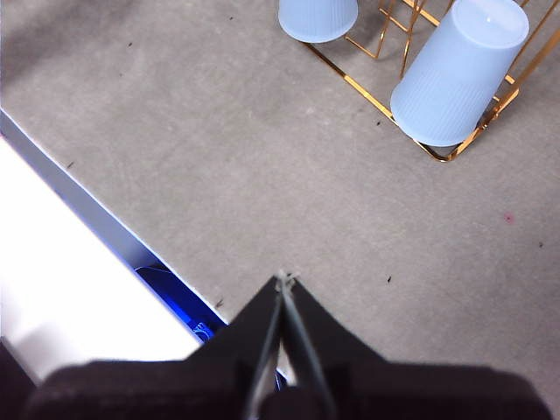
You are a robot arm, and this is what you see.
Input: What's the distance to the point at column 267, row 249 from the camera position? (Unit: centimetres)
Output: 38.5 centimetres.
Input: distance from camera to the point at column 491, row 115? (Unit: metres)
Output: 0.396 metres.
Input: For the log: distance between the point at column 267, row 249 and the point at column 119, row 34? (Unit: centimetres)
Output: 31.0 centimetres.
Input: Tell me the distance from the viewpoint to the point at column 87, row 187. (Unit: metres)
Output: 0.406 metres.
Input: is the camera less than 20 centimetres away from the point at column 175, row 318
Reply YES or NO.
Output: NO.
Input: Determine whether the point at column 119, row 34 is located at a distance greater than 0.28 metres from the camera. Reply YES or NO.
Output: YES.
